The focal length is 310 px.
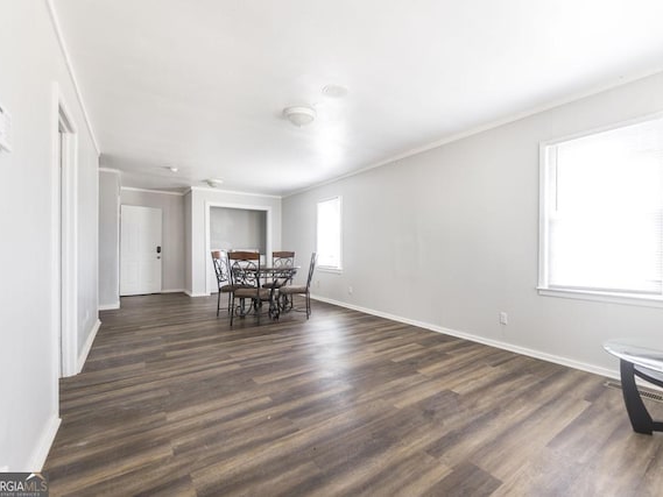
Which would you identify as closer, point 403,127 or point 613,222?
point 613,222

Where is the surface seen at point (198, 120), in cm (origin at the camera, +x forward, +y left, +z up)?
(339, 140, 136)

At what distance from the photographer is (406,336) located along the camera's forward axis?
3.72 meters

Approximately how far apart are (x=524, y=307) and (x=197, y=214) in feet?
20.9

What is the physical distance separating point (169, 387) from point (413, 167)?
12.2ft

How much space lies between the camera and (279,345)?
3.47m

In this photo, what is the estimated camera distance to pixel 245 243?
27.4 feet

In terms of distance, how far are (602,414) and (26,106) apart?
356cm

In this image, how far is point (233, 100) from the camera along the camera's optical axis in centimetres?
293

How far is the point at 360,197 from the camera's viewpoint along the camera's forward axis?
17.4ft

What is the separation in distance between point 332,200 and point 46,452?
5074mm

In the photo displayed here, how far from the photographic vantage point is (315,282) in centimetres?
664

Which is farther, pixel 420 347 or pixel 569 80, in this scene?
pixel 420 347

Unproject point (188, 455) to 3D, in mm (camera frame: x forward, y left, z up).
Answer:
(1636, 726, -1058)

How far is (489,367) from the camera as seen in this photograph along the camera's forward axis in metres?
2.75

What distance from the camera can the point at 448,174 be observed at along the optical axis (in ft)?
12.5

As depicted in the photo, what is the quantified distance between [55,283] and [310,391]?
5.65ft

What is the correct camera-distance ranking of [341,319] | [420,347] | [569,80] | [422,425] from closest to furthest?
[422,425] → [569,80] → [420,347] → [341,319]

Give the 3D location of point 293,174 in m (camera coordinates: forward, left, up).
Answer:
(5.65, 0.67, 1.34)

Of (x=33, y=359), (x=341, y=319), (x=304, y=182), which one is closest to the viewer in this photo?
(x=33, y=359)

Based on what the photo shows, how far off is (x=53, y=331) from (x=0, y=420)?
31.8 inches

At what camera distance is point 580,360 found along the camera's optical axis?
266 centimetres

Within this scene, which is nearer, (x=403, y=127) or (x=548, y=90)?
(x=548, y=90)
